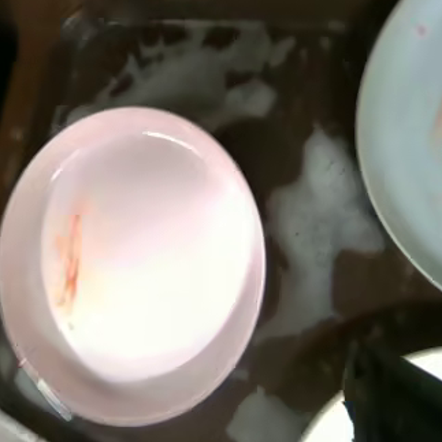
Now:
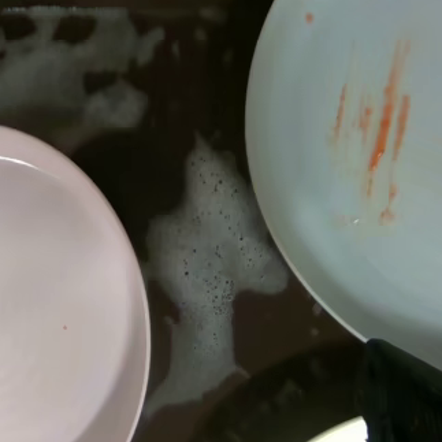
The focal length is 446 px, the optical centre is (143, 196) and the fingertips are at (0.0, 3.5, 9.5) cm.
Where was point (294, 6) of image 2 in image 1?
[409, 19]
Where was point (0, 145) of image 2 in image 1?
[154, 124]
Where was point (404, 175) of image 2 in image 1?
out of view
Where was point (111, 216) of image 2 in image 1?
[242, 184]
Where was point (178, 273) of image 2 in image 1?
[290, 232]
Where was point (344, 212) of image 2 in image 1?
[438, 190]
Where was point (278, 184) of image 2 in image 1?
[379, 163]
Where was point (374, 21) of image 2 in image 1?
out of view
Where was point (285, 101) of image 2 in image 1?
[391, 98]
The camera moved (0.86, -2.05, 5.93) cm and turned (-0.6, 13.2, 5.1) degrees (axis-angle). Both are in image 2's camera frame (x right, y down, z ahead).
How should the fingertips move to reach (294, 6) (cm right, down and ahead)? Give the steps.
Match in image 1: (409, 19)
Lens distortion: small, but there's too little parallax to triangulate reliably
Depth by eye ≈ 15.8 cm
Right of the camera = (x − centre x) × depth ÷ focal length = (294 − 143) × 15.8 ÷ 446 = 5.3 cm
Down from the camera = (y − centre y) × depth ÷ focal length = (6 − 196) × 15.8 ÷ 446 = -6.7 cm
Offset = (right, down, depth) − fingertips = (5.3, -6.7, 15.8) − (0.0, 3.5, 9.5) = (5.3, -10.2, 6.3) cm
Would the fingertips close on that exact spot? no
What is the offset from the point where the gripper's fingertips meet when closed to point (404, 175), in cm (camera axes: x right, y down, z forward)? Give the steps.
Match in image 1: out of view, so can't triangulate
Depth by eye ≈ 16.4 cm
Right of the camera = (x − centre x) × depth ÷ focal length = (404 − 143) × 16.4 ÷ 446 = 9.6 cm
Down from the camera = (y − centre y) × depth ÷ focal length = (175 − 196) × 16.4 ÷ 446 = -0.8 cm
Offset = (right, down, depth) − fingertips = (9.6, -0.8, 16.4) − (0.0, 3.5, 9.5) = (9.6, -4.3, 6.9) cm
Would the fingertips close on that exact spot? no
